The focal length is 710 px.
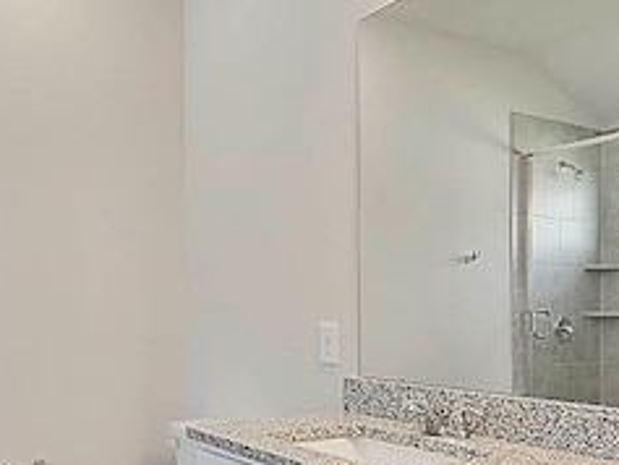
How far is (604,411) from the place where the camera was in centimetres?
159

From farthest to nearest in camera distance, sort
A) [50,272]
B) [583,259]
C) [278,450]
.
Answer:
[50,272] > [583,259] > [278,450]

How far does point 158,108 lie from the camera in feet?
9.69

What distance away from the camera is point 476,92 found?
2024 millimetres

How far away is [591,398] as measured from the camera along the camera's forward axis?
5.39 feet

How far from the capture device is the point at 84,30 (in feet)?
9.09

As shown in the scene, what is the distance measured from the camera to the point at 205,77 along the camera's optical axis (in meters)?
2.90

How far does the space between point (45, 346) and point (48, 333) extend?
51 millimetres

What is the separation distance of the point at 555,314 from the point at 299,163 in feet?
3.14

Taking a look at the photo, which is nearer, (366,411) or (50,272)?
(366,411)

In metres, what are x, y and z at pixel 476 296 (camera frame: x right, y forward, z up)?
(0.42, 1.97, -0.18)

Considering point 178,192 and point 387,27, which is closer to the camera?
point 387,27

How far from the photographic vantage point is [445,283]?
203 centimetres

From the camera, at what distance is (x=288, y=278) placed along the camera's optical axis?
7.90ft

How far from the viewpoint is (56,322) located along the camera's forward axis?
258 centimetres

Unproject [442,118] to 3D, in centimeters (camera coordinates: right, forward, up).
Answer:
(34, 207, 30)

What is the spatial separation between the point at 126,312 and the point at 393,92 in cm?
135

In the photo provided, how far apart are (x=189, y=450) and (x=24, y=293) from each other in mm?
851

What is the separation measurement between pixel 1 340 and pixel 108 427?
0.56 m

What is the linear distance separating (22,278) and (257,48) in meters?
1.20

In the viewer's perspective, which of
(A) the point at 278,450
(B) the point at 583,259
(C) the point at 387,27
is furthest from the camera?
(C) the point at 387,27

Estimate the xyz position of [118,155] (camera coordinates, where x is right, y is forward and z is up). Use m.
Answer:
(-0.78, 2.82, 0.31)

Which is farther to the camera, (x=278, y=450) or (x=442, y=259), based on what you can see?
(x=442, y=259)
